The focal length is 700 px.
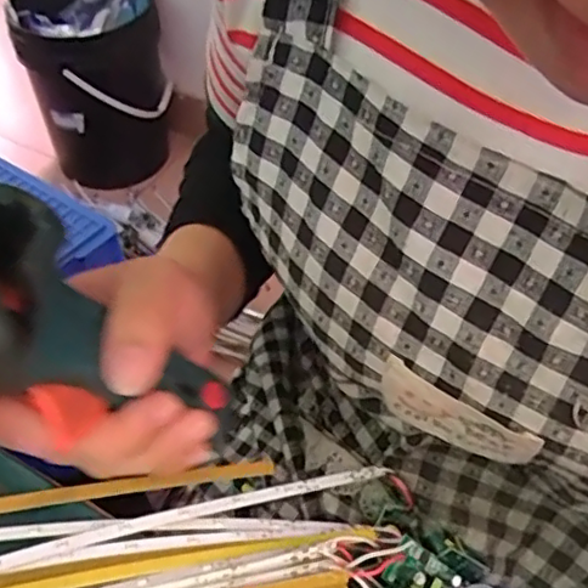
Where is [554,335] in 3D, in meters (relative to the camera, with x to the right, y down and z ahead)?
(0.080, 0.013, 0.219)

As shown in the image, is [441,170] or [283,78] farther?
[283,78]

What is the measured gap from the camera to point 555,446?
9.30 inches

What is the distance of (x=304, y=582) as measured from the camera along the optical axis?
0.26 m

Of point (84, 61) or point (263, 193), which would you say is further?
point (84, 61)

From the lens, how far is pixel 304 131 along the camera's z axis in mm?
266

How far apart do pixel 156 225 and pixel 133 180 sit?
0.32 metres

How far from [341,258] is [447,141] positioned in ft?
0.18

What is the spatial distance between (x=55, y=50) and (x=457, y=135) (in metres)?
1.45

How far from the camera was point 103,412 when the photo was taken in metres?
0.25

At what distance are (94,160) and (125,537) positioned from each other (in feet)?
5.05

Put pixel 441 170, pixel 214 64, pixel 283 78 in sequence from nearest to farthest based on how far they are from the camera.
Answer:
pixel 441 170 < pixel 283 78 < pixel 214 64

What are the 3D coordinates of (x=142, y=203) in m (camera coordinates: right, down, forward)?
(-0.369, -0.220, 1.717)

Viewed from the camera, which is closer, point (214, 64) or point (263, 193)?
point (263, 193)

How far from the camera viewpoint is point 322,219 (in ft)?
0.86

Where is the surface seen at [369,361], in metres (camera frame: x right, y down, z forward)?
(0.029, 0.026, 0.270)

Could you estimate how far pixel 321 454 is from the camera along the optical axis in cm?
37.8

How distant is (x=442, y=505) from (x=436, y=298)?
14.7 cm

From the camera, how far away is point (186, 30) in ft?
5.84

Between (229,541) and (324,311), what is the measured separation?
0.337ft

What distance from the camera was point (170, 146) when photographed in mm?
1892

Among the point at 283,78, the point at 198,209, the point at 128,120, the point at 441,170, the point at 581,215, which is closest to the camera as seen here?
the point at 581,215

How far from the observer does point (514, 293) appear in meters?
0.23
